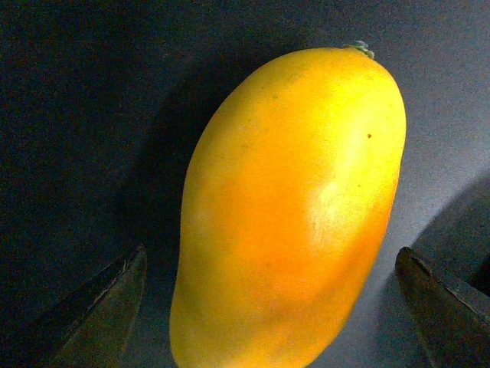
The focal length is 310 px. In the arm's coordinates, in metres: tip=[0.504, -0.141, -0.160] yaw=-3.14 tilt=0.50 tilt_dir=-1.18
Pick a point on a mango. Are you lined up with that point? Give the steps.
Mango: at (291, 208)
Spot straight below the gripper: (269, 256)
Gap right in the picture ≈ 0.007 m
Gap up in the picture ≈ 0.020 m
Picture right, in the arm's axes = (cos(yaw), sin(yaw)) = (cos(-3.14), sin(-3.14)) = (-1.000, -0.002)
Picture up, in the arm's axes = (-sin(yaw), cos(yaw)) = (0.002, -1.000)
Move = gap right × picture right + gap up × picture up = 0.007 × (-1.000, -0.002) + 0.020 × (0.002, -1.000) = (-0.007, -0.020) m
Target = tip + move = (0.504, -0.141) + (-0.007, -0.020) = (0.497, -0.161) m
Length of the move = √((-0.007)² + (-0.020)²) = 0.021 m
Lined up (within 0.02 m)? 0.021 ≥ 0.02, so no
